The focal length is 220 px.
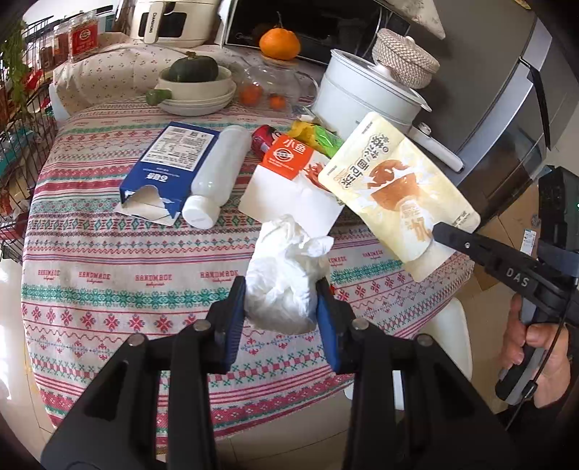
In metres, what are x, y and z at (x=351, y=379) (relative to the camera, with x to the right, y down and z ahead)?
(0.081, 0.174, 0.202)

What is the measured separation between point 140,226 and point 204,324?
19.7cm

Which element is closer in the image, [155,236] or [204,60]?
[155,236]

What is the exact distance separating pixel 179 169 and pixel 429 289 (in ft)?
1.322

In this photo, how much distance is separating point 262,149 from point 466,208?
27.2cm

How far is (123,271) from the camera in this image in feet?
0.605

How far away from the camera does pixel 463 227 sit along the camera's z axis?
151 millimetres

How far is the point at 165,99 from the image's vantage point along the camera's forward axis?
0.299 meters

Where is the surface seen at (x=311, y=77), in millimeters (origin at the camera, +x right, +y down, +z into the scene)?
(64, -310, 380)

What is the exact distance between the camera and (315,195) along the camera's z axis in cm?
27.0

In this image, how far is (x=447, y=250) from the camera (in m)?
0.163

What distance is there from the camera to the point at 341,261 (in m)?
0.276

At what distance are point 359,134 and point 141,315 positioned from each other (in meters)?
0.263

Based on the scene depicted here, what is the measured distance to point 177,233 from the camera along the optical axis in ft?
0.754

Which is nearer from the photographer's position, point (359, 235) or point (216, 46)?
point (359, 235)

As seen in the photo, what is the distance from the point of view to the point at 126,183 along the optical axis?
216mm

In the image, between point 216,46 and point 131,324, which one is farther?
point 216,46
